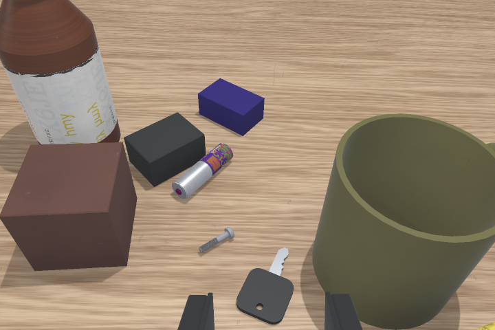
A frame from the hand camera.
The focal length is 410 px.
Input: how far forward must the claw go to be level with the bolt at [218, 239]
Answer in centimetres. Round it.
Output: Close to 15 centimetres.
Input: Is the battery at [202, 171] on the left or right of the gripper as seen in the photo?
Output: Easy: left.
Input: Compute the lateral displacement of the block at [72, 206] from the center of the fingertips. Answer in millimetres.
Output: From here, 98 millimetres to the left.
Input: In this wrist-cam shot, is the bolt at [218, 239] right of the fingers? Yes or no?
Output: no
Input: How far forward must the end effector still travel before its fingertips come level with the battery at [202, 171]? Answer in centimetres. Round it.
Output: Around 19 centimetres forward.
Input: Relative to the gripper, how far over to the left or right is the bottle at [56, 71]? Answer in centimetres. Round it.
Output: It's 13 centimetres to the left.
